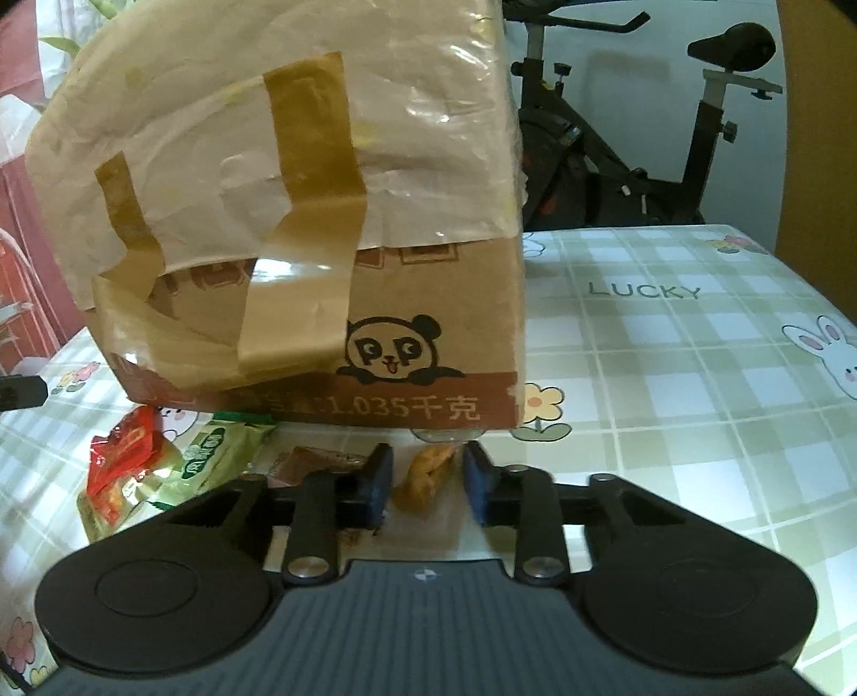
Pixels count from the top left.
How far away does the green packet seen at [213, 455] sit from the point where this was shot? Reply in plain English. From the lens, the green packet seen at [213, 455] is about 0.173 metres away.
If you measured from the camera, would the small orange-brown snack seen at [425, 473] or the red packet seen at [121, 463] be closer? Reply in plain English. Between the small orange-brown snack seen at [425, 473] and the red packet seen at [121, 463], the one more in the foreground is the small orange-brown snack.
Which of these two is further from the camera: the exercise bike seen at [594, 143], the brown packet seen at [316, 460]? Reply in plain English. Of the exercise bike seen at [594, 143] and the brown packet seen at [316, 460], the camera is farther from the exercise bike.
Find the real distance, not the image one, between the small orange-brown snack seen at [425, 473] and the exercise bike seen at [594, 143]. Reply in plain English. The vector from the small orange-brown snack seen at [425, 473] to the exercise bike seen at [594, 143] has a length of 1.120 metres.
